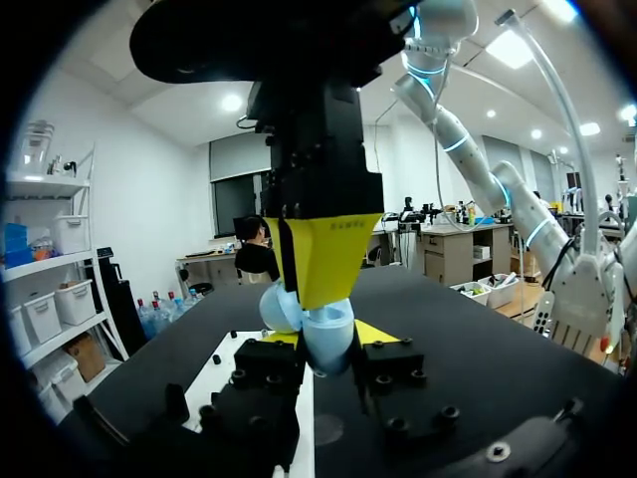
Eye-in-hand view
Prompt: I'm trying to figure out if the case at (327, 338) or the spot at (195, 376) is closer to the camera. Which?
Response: The case at (327, 338).

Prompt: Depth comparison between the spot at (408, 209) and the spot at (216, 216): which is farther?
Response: The spot at (216, 216).

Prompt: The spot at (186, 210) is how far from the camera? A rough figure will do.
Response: About 2531 millimetres.

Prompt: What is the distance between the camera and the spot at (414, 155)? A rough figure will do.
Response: About 2708 millimetres.

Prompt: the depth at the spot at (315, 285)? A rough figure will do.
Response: About 67 millimetres.

